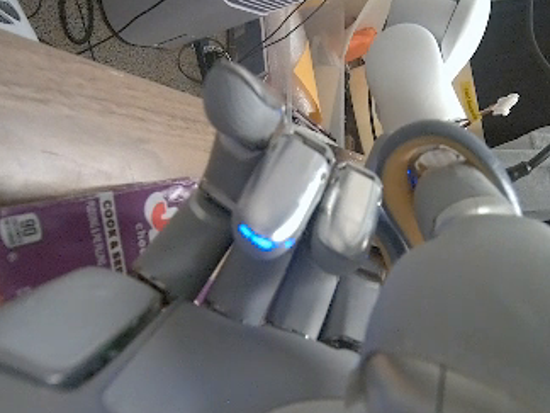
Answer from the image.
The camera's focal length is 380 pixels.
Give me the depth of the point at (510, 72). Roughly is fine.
60 in
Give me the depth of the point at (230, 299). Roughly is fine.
4 in
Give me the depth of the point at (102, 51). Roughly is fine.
45 in
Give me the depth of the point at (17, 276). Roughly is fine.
5 in
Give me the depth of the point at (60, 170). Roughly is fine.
7 in
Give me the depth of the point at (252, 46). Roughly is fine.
52 in
